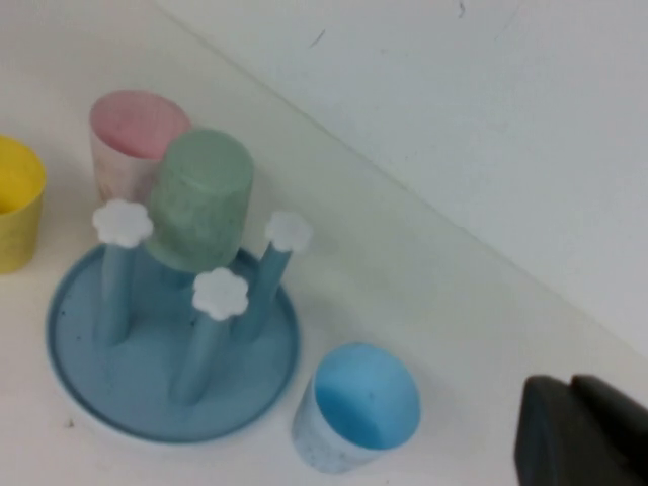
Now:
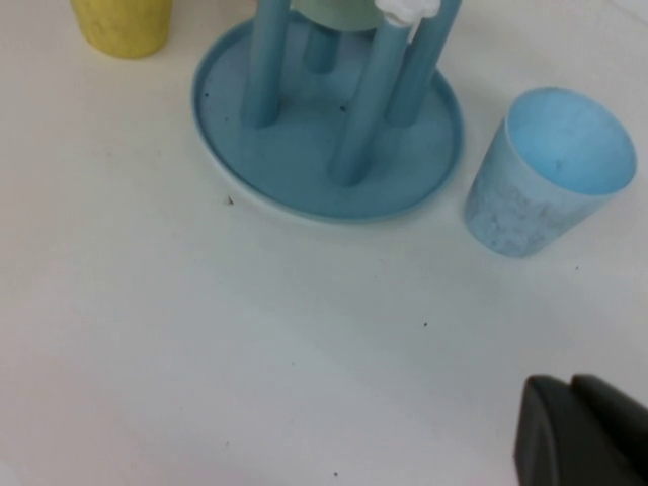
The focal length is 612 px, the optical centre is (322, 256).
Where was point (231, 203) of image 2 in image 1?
[71, 425]
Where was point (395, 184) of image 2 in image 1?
[231, 402]
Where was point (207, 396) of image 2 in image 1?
out of view
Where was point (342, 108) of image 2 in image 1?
[192, 323]
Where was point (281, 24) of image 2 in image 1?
[127, 282]
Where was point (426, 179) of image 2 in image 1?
[261, 395]
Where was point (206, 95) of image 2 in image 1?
[62, 312]
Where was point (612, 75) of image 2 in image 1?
[438, 285]
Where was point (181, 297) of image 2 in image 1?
out of view
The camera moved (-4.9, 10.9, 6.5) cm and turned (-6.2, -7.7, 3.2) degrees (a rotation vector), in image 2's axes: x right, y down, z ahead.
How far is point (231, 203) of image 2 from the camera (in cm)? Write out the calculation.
Same point in image 1: (71, 425)
Lens distortion: small
Corrected for the turn = (71, 425) rotated by (6.2, 7.7, -3.2) degrees = (175, 360)
Shift in y = 360 - 203 = 157 px
Pixels from centre = 360 - 256 = 104 px
Depth = (focal length · move down - pixels from centre · move ahead) / shift = (612 · 10.9 - 104 · 6.5) / 157 = (6670.8 - 676) / 157 = 5994.8 / 157 = 38.2 cm
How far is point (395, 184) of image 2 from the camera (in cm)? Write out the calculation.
Same point in image 1: (231, 402)
Lens distortion: small
Corrected for the turn = (231, 402) rotated by (6.2, 7.7, -3.2) degrees = (321, 335)
Shift in y = 335 - 184 = 151 px
Pixels from centre = 335 - 256 = 79 px
Depth = (focal length · move down - pixels from centre · move ahead) / shift = (612 · 10.9 - 79 · 6.5) / 151 = (6670.8 - 513.5) / 151 = 6157.3 / 151 = 40.8 cm
